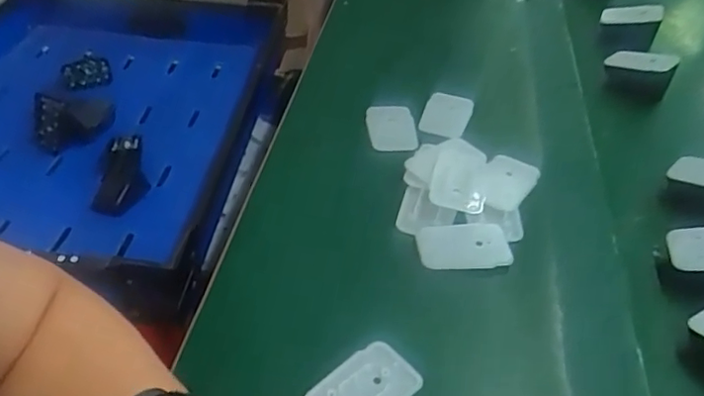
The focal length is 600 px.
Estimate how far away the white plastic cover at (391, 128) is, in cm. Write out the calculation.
Opposite edges: (366, 128), (415, 128)
True size ≈ 4.7 cm
Size in pixels = 415 − 366 = 49 px
Distance = focal length × true size / size in pixels = 600 × 4.7 / 49 = 57.6 cm
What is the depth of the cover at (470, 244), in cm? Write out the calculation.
Opposite edges: (417, 247), (509, 245)
True size ≈ 7.0 cm
Size in pixels = √((509 − 417)² + (247 − 245)²) = 92 px
Distance = focal length × true size / size in pixels = 600 × 7.0 / 92 = 45.7 cm
